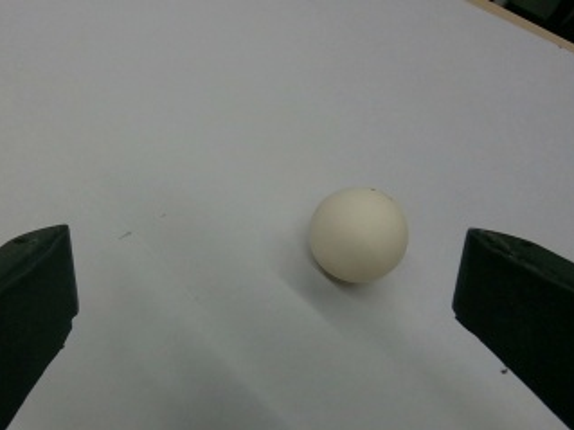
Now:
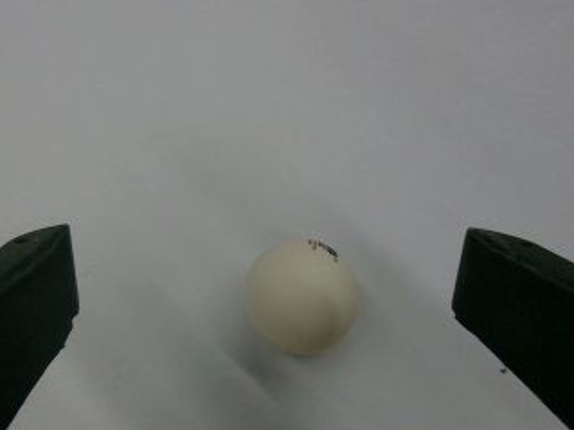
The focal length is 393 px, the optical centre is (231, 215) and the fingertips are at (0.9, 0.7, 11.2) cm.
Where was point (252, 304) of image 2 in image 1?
[317, 236]
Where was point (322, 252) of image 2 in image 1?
[379, 193]
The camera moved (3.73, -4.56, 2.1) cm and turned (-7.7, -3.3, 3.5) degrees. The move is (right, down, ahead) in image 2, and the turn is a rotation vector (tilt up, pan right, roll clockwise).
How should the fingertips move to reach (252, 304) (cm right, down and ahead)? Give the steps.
In image 1: (317, 236)
Lens distortion: small
With the camera's turn undone = (317, 236) rotated by (7.7, 3.3, -3.5) degrees = (341, 177)
Shift in y = 177 - 304 = -127 px
Pixels from centre = 177 - 215 = -38 px
Depth = (focal length × move down - pixels from centre × move ahead) / shift = (393 × (-4.56) - (-38) × 2.1) / (-127) = (-1792.08 - (-79.8)) / (-127) = -1712.28 / (-127) = 13.5 cm
Right of the camera = (x - centre x) × depth / focal length = (252 - 231) × 13.5 / 393 = 0.7 cm
Down from the camera = (y - centre y) × depth / focal length = (304 - 215) × 13.5 / 393 = 3.1 cm
Offset = (right, down, depth) - fingertips = (0.7, 3.1, 13.5) - (0.9, 0.7, 11.2) = (-0.2, 2.4, 2.3) cm
If I closed now, would that point be between the fingertips? no
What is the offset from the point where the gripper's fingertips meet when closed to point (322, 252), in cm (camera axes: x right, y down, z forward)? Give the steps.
In image 1: (379, 193)
Lens distortion: small
With the camera's turn undone = (379, 193) rotated by (7.7, 3.3, -3.5) degrees = (405, 128)
Shift in y = 128 - 252 = -124 px
Pixels from centre = 128 - 215 = -87 px
Depth = (focal length × move down - pixels from centre × move ahead) / shift = (393 × (-4.56) - (-87) × 2.1) / (-124) = (-1792.08 - (-182.7)) / (-124) = -1609.38 / (-124) = 13.0 cm
Right of the camera = (x - centre x) × depth / focal length = (322 - 231) × 13.0 / 393 = 3.0 cm
Down from the camera = (y - centre y) × depth / focal length = (252 - 215) × 13.0 / 393 = 1.2 cm
Offset = (right, down, depth) - fingertips = (3.0, 1.2, 13.0) - (0.9, 0.7, 11.2) = (2.1, 0.5, 1.8) cm
If I closed now, would that point be between the fingertips? maybe
